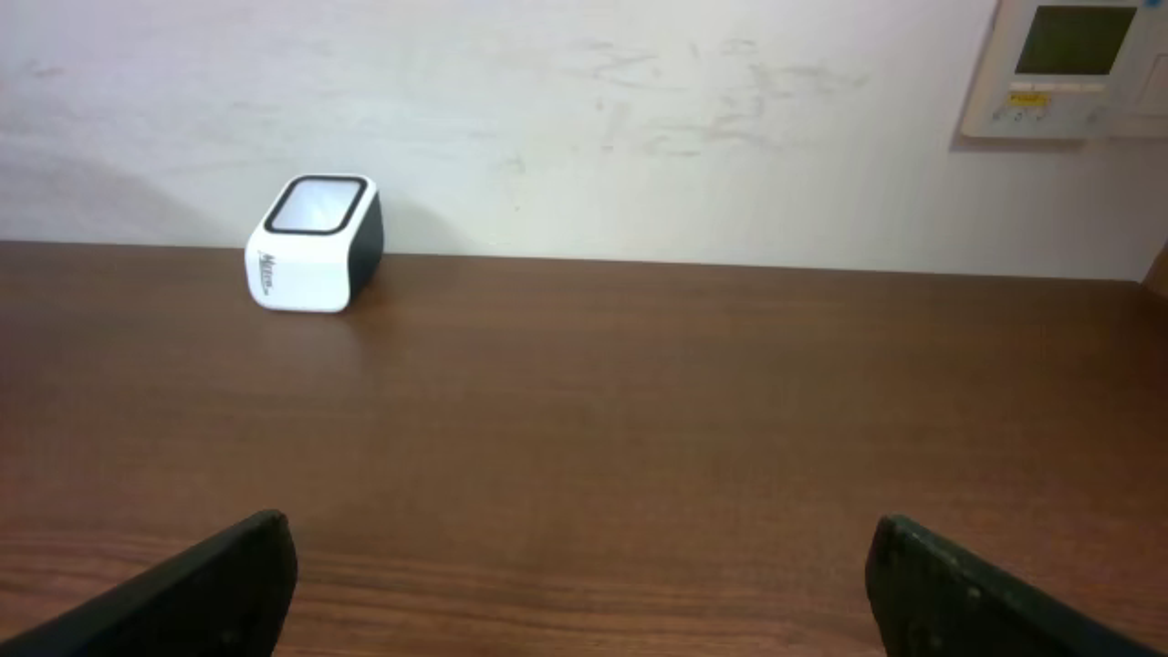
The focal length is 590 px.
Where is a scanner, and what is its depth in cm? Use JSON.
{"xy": [314, 241], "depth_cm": 49.3}
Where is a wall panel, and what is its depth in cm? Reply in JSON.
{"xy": [1068, 64], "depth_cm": 53.5}
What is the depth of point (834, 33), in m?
0.53
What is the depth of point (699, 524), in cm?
32.2
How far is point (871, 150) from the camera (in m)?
0.58
